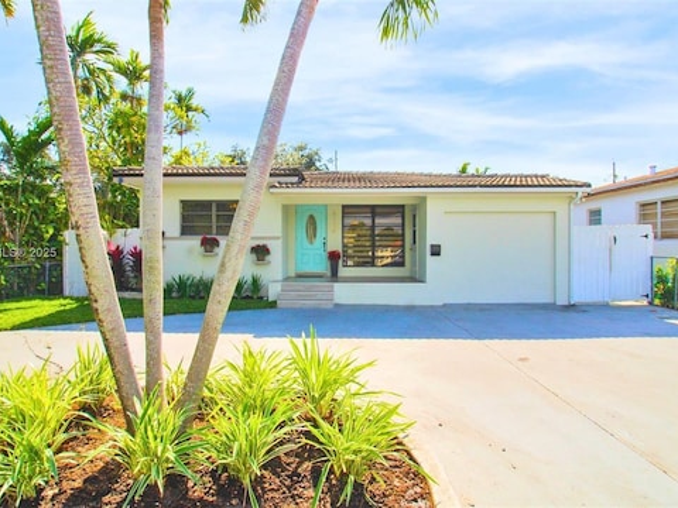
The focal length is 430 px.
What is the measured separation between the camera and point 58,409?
2923 mm

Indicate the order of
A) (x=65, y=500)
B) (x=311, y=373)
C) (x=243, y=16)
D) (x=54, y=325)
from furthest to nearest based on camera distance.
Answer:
(x=54, y=325)
(x=243, y=16)
(x=311, y=373)
(x=65, y=500)

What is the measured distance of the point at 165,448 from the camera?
2592 millimetres

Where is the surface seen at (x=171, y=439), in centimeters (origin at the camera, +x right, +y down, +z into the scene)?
(-105, 116, 268)

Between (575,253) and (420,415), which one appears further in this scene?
(575,253)

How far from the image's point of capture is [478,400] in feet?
15.8

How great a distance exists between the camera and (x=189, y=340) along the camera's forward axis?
7.70 metres

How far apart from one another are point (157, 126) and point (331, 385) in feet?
8.20

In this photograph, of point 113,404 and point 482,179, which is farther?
point 482,179

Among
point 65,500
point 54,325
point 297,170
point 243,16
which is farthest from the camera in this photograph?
point 297,170

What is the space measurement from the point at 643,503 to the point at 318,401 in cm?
231

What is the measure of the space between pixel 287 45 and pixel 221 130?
802 inches

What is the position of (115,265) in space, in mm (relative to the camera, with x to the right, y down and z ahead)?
(-6365, 335, 12089)

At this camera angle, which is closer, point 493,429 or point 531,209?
point 493,429

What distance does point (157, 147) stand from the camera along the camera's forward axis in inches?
131

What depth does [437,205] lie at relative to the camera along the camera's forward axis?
12.0 m

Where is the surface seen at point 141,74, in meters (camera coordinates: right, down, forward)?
(-7.80, -7.12, 16.85)

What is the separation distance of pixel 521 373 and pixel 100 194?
16.4m

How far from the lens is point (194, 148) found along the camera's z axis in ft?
68.8

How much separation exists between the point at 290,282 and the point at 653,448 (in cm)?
920

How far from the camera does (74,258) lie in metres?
12.6

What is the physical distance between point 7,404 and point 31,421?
29 centimetres

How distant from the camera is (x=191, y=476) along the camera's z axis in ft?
8.13
